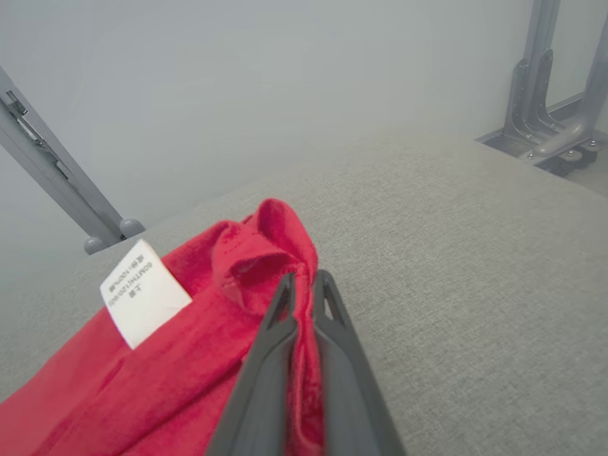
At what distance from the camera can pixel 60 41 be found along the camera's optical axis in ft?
1.475

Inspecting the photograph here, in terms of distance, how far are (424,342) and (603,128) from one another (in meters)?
0.830

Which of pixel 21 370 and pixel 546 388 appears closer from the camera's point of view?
pixel 546 388

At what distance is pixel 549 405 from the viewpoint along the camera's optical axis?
12.4cm

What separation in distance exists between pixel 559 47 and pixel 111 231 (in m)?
1.043

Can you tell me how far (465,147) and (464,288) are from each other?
0.171 m

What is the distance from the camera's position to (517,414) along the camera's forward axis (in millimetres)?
124

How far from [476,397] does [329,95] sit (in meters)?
0.594

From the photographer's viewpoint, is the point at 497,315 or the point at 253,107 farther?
the point at 253,107

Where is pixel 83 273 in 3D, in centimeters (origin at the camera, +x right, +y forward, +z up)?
(-20.8, 28.8, -4.3)

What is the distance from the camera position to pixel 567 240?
0.186 m

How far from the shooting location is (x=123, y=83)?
1.652 feet

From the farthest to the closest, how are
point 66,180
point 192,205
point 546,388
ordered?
1. point 192,205
2. point 66,180
3. point 546,388

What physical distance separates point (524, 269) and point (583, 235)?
4.8 cm

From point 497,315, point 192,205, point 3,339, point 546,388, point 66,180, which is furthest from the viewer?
point 192,205

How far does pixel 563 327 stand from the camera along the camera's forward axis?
14.7 cm

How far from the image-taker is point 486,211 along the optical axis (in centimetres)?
22.1

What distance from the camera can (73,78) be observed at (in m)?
0.478

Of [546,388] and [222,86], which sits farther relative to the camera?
[222,86]

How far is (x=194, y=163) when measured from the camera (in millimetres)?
610

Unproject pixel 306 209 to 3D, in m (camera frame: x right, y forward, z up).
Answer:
(0.002, 0.272, 0.016)

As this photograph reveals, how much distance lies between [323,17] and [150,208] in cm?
47.1

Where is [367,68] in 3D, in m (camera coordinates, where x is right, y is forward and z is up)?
(0.121, 0.622, 0.304)
